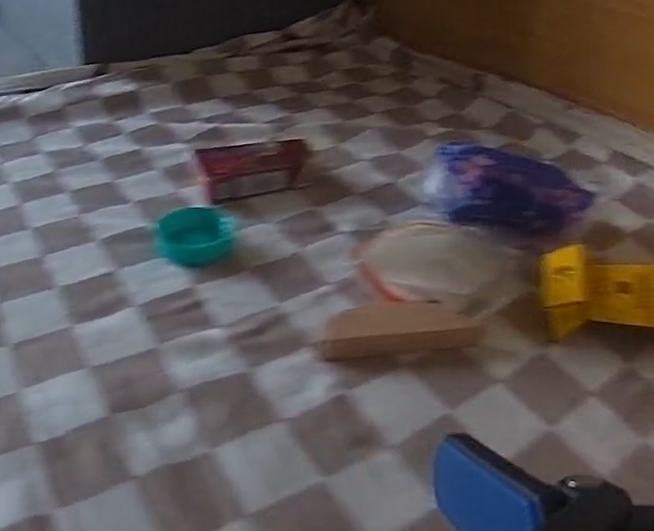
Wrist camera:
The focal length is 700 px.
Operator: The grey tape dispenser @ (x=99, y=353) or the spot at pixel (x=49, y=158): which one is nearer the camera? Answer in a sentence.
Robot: I don't see the grey tape dispenser anywhere in the frame.
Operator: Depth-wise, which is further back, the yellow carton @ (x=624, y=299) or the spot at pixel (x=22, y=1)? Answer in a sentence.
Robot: I think the spot at pixel (x=22, y=1).
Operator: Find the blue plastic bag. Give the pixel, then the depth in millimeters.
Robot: (x=506, y=186), 459 millimeters
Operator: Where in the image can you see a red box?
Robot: (x=252, y=170)
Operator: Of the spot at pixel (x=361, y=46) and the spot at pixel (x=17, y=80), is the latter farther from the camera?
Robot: No.
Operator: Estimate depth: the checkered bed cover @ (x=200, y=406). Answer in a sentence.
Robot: The checkered bed cover @ (x=200, y=406) sits about 322 millimeters away.
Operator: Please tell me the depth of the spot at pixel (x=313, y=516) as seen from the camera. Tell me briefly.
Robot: About 274 millimeters.
